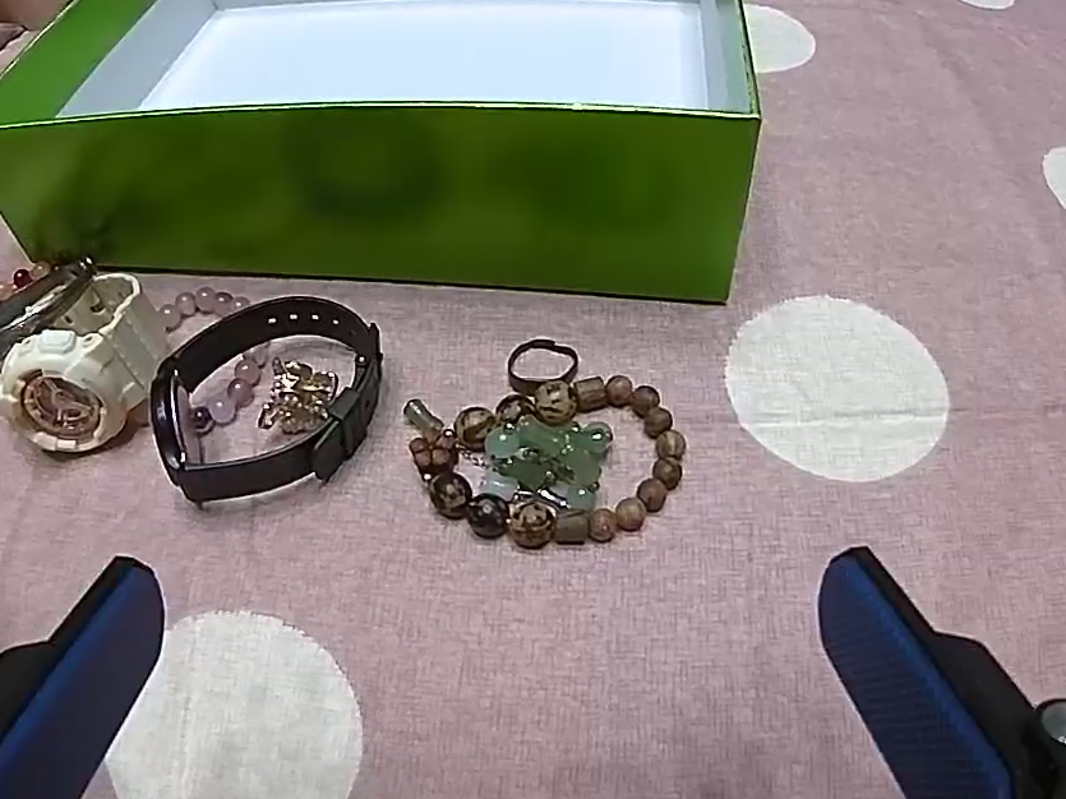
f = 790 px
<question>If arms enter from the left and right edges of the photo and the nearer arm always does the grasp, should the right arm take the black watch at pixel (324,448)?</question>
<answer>No</answer>
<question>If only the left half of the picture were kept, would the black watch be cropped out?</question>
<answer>No</answer>
